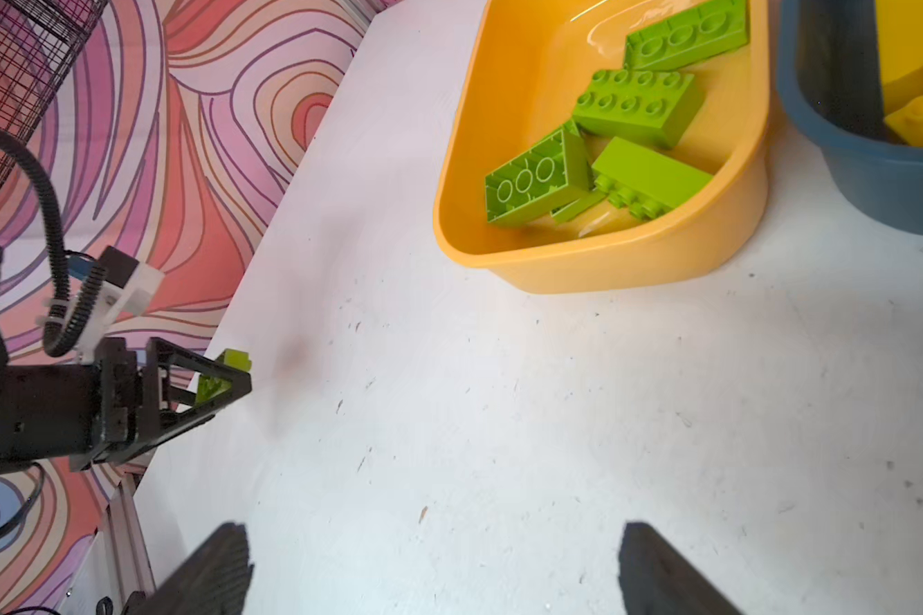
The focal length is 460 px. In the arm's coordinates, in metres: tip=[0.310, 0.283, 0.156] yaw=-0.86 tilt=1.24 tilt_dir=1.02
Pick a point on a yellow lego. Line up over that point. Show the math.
Yellow lego: pixel (921, 26)
Going straight down, the gripper lands at: (665, 602)
Offset right in the picture ≈ 0.154 m
Offset up in the picture ≈ 0.154 m
Picture right, in the arm's axes = (cos(yaw), sin(yaw)) = (cos(-0.86), sin(-0.86)) = (0.652, -0.758)
Picture up, in the arm's axes = (-sin(yaw), cos(yaw)) = (0.758, 0.652)
Move = offset right × picture right + offset up × picture up = 0.154 × (0.652, -0.758) + 0.154 × (0.758, 0.652) = (0.217, -0.016) m
Goal = tip + move = (0.310, 0.283) + (0.217, -0.016) = (0.527, 0.267) m
Length of the move = √(0.217² + (-0.016)²) = 0.218 m
Lined up already (within 0.02 m)? 0.218 ≥ 0.02, so no
